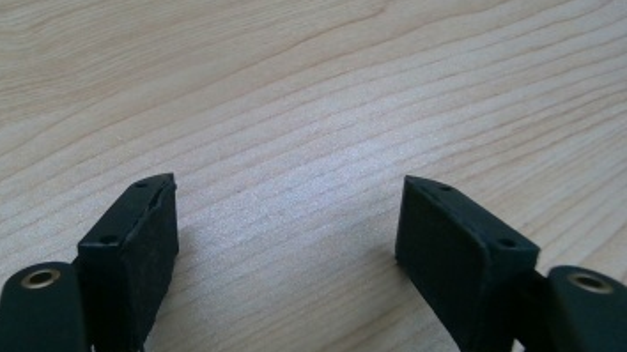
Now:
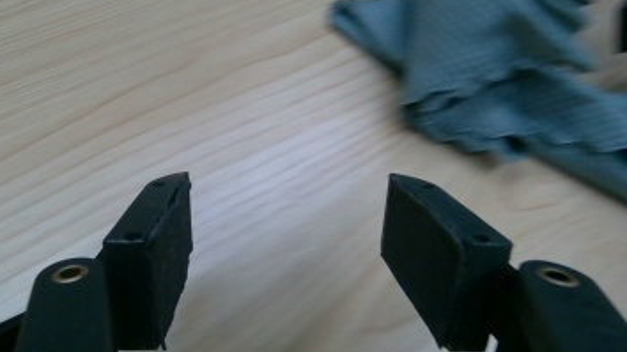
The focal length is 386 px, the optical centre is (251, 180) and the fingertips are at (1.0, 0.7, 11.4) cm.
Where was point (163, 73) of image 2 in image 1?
[338, 21]
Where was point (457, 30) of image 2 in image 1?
out of view
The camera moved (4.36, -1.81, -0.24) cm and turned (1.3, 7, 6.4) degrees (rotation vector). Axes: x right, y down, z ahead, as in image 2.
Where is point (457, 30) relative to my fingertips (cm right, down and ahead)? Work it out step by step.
Match in image 1: out of view, so can't triangulate
Depth by eye ~ 15.4 cm
Right of the camera = (x - centre x) * depth / focal length = (457 - 251) * 15.4 / 386 = 8.2 cm
Down from the camera = (y - centre y) * depth / focal length = (30 - 180) * 15.4 / 386 = -6.0 cm
Offset = (right, down, depth) - fingertips = (8.2, -6.0, 15.4) - (1.0, 0.7, 11.4) = (7.2, -6.7, 4.0) cm
Between the fingers? no
